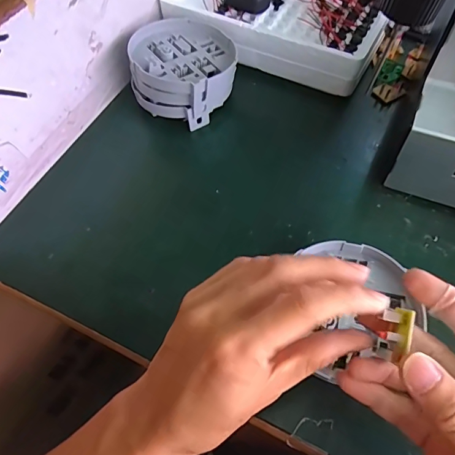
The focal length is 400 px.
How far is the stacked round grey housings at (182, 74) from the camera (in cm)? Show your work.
Edge pixels: (190, 19), (190, 130)
Real span ≈ 11.6 cm
Apparent span = 130 - 19 = 111 px
Distance = focal length × real span / apparent span = 400 × 11.6 / 111 = 41.8 cm
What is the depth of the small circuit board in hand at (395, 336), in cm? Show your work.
Edge pixels: (400, 307), (392, 362)
Real span ≈ 2.8 cm
Apparent span = √((400 - 392)² + (362 - 307)²) = 56 px
Distance = focal length × real span / apparent span = 400 × 2.8 / 56 = 20.0 cm
